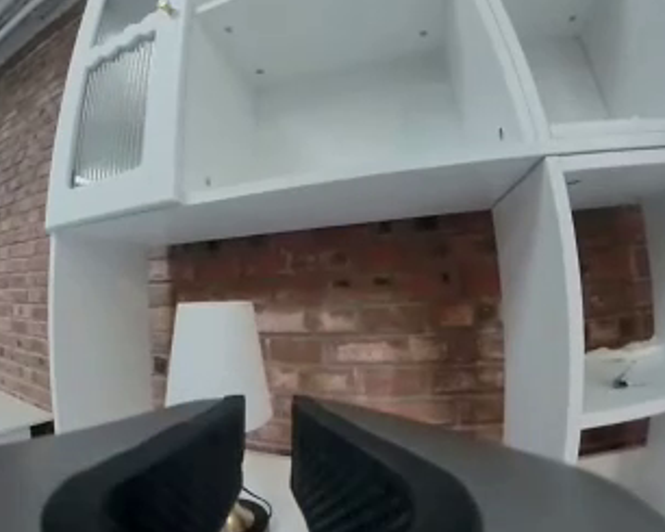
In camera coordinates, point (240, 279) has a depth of 70 centimeters.
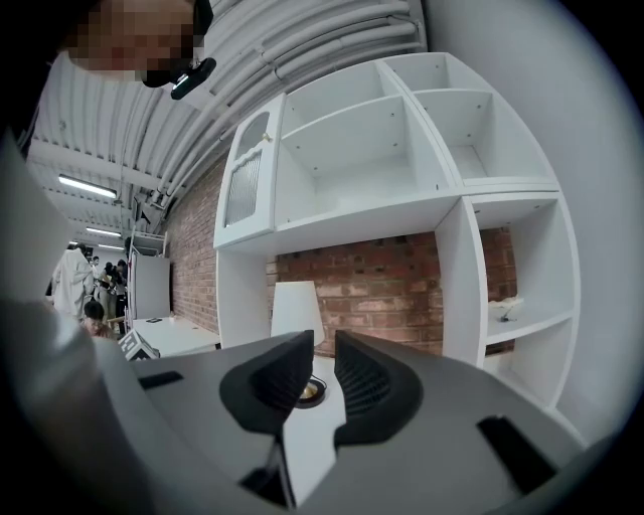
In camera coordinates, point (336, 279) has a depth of 62 centimeters.
